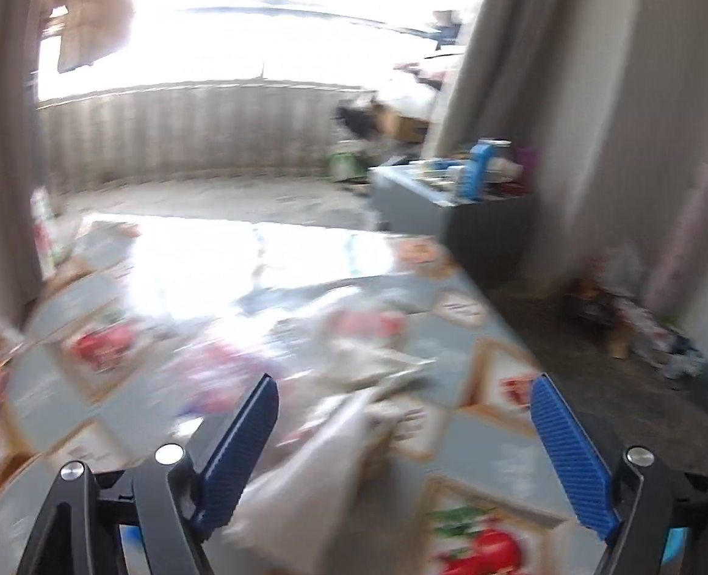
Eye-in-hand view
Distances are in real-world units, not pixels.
distance the spot at (575, 53) to the spot at (209, 177) ... 206.5 cm
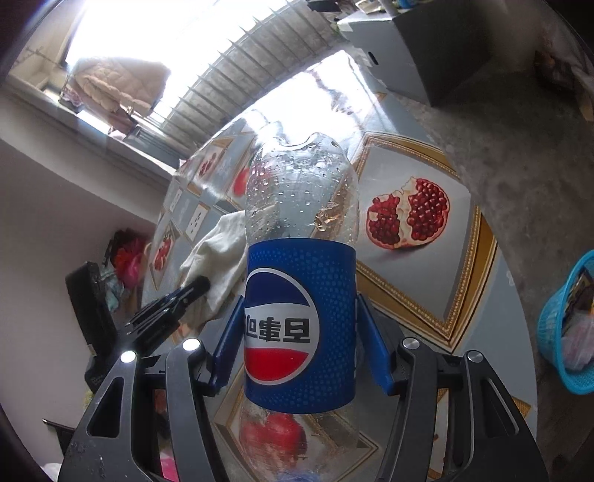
distance the spot at (350, 376) to the spot at (157, 216) ... 139.4 cm
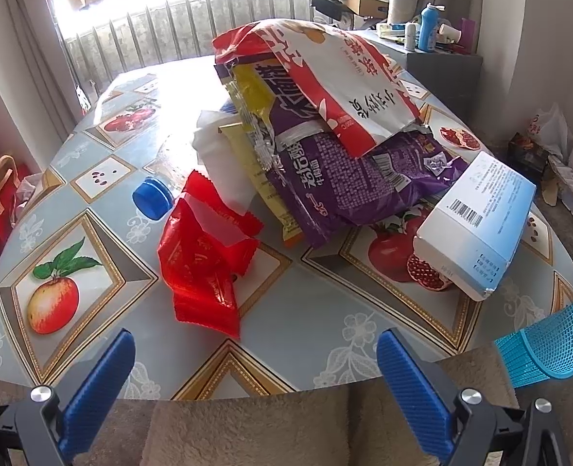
distance the spot at (425, 432) to the spot at (85, 347) ... 20.9 cm
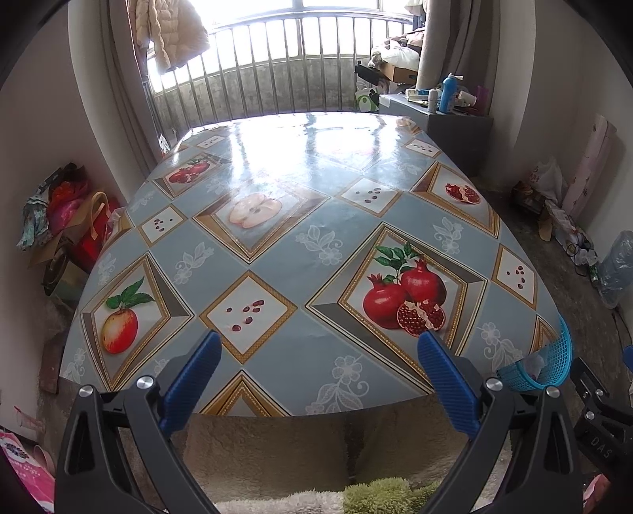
distance the spot at (321, 281) to the spot at (373, 65) ... 186.1 cm
